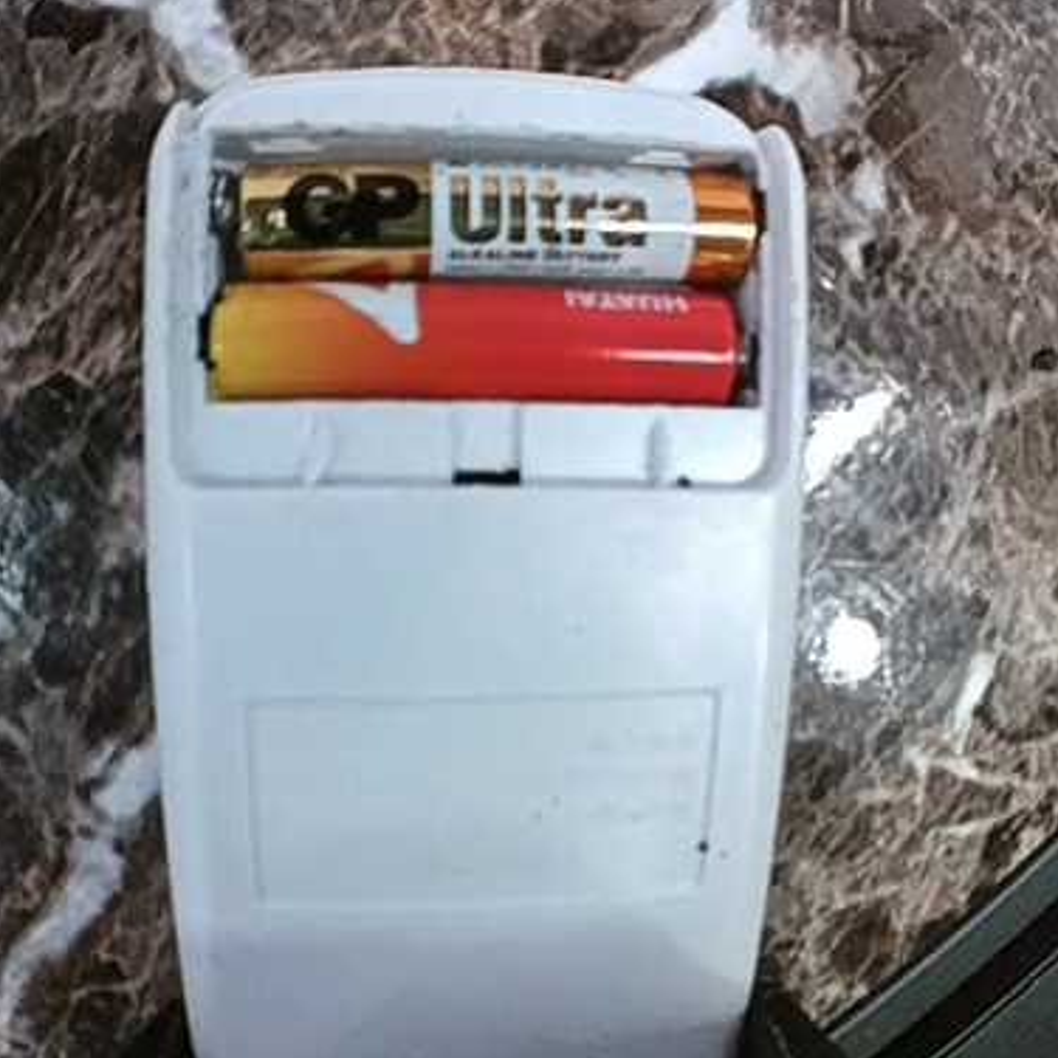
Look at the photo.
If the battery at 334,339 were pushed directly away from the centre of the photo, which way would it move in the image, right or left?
left

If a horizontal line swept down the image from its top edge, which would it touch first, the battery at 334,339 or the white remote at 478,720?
the battery

